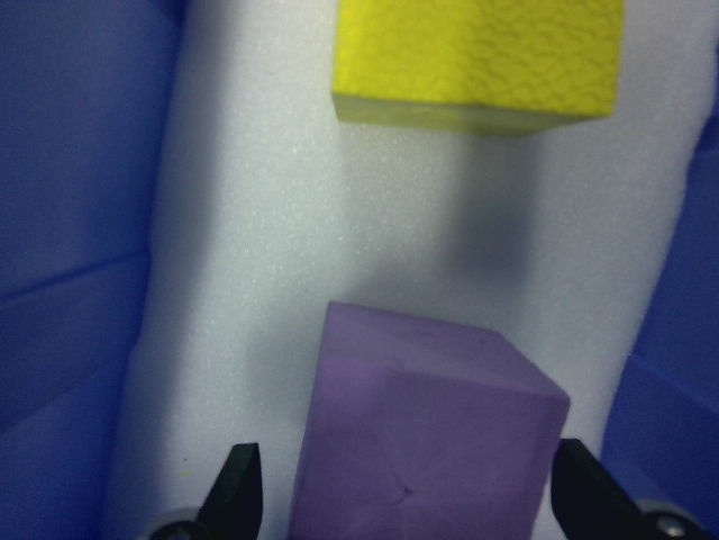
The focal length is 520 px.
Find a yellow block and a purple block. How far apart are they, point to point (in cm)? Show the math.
Yellow block: pixel (478, 57), depth ≈ 10.5 cm
Purple block: pixel (421, 433), depth ≈ 11.8 cm
Gap across the image ≈ 8.1 cm
Depth gap = 11.8 - 10.5 = 1.3 cm
Total distance = √(gap across the image² + depth gap²) = √(8.1² + 1.3²) = 8.2 cm
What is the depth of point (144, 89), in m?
0.147
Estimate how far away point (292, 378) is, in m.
0.176
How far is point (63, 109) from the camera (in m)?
0.113
